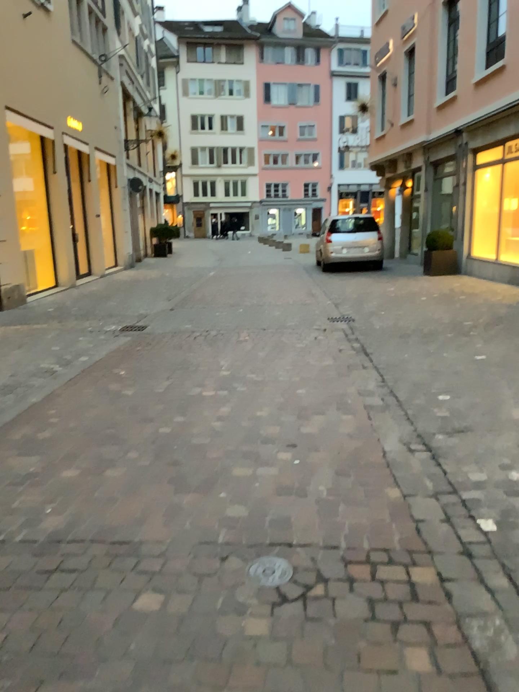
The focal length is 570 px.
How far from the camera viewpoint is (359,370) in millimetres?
4906

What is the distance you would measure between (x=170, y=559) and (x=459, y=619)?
107cm

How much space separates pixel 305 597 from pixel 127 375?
3278 millimetres

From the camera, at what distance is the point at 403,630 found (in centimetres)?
184

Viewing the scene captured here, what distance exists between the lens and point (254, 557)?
2244 mm

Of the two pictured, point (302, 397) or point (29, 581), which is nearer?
point (29, 581)

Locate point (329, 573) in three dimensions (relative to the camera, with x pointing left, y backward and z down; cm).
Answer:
(-27, -214, 88)

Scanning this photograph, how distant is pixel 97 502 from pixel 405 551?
1431 mm

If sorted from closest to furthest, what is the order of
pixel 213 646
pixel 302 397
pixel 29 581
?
pixel 213 646 < pixel 29 581 < pixel 302 397

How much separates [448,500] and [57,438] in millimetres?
2377

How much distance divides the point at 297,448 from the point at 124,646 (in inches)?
67.8

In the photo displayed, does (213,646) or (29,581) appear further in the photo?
(29,581)

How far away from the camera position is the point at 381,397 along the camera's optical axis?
4230 millimetres

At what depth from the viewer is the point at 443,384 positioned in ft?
14.5

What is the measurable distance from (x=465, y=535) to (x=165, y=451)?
1.70m

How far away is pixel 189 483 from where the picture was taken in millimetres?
2904

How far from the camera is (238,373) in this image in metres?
4.91

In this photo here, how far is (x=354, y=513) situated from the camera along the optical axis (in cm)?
258

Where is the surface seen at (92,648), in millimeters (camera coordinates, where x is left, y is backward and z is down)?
(516, -1766, 962)

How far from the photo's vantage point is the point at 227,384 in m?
4.62

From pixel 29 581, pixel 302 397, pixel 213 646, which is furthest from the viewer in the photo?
pixel 302 397

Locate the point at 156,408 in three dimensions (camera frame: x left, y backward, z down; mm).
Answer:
(732, -4109, 503)
